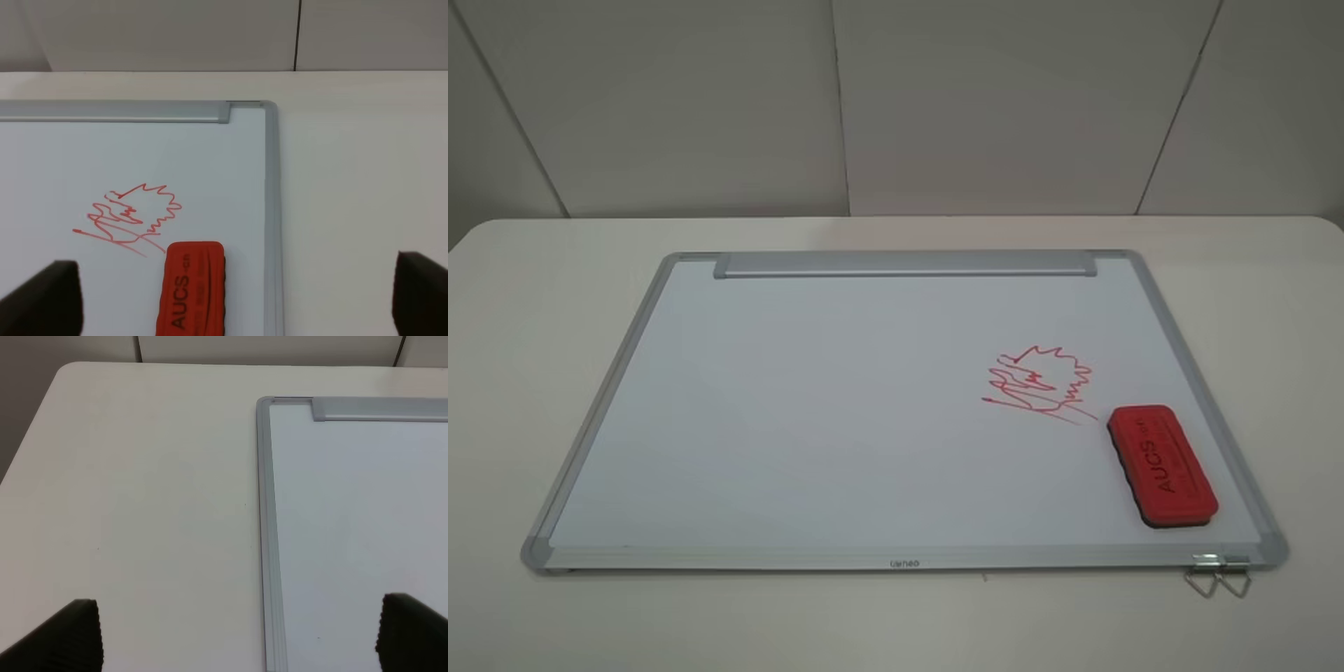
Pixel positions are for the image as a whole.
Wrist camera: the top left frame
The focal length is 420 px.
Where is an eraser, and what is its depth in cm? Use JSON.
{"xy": [190, 287], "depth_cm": 37.3}
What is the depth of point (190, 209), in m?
0.466
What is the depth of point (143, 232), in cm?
44.7
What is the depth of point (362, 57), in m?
0.628
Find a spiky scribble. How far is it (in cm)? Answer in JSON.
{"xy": [133, 213], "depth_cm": 46.5}
